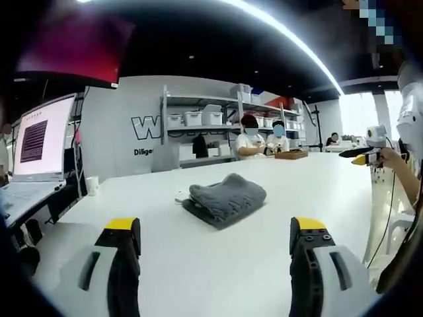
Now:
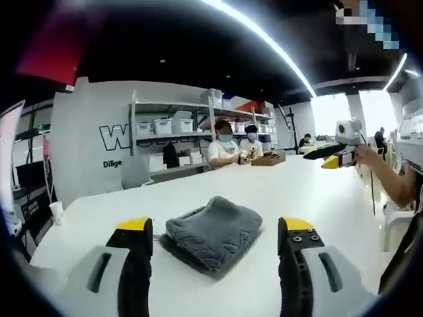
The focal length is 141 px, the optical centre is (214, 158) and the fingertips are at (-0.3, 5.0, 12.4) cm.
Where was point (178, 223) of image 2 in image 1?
[198, 187]
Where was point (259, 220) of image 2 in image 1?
[263, 193]
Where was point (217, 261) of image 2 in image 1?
[221, 212]
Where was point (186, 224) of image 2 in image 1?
[205, 189]
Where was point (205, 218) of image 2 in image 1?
[220, 187]
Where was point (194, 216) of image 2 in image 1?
[212, 187]
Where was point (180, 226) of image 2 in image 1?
[200, 189]
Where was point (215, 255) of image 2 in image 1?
[220, 207]
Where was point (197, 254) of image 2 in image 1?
[208, 206]
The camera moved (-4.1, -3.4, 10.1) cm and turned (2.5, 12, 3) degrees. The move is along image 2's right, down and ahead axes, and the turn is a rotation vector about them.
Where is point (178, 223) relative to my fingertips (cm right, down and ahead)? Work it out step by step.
Match in image 1: (198, 187)
Lens distortion: too large to triangulate
Estimated depth ≈ 26.6 cm
Right of the camera ≈ -7.6 cm
Down from the camera ≈ 13.5 cm
From the fingertips = (right, down, depth) - fingertips = (-7.6, 13.5, 26.6) - (-0.3, 5.0, 12.4) = (-7.3, 8.5, 14.2) cm
If I closed now, would that point be between the fingertips? no
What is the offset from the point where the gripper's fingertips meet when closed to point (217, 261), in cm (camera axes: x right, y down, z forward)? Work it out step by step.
Match in image 1: (221, 212)
Lens distortion: too large to triangulate
Estimated depth ≈ 17.9 cm
Right of the camera ≈ 0.5 cm
Down from the camera ≈ 16.3 cm
From the fingertips = (right, down, depth) - fingertips = (0.5, 16.3, 17.9) - (-0.3, 5.0, 12.4) = (0.8, 11.3, 5.5) cm
If I closed now, would that point be between the fingertips? no
